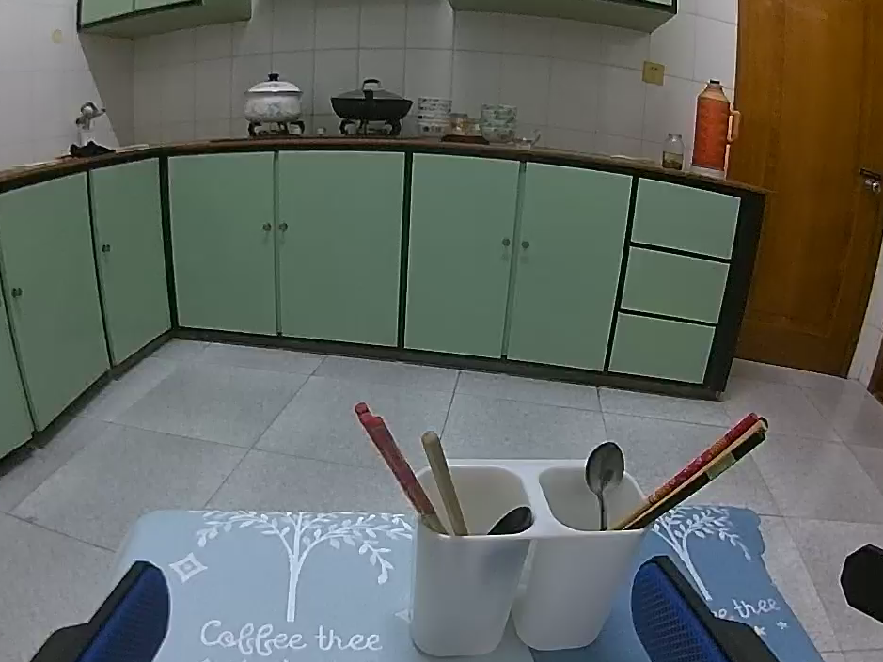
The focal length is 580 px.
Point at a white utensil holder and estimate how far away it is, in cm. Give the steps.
Position in the image: (465, 578)
Edges: (415, 555), (524, 565)
Span in pixels = sqrt((524 - 415)**2 + (565 - 555)**2) = 109 px
Physical span ~ 6.7 cm
Depth = focal length * physical span / span in pixels = 580 * 6.7 / 109 = 35.7 cm
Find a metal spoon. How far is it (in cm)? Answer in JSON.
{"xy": [606, 464], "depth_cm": 37.5}
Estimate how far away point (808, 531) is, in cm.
124.7
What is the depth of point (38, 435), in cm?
153.1
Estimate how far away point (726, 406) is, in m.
1.88
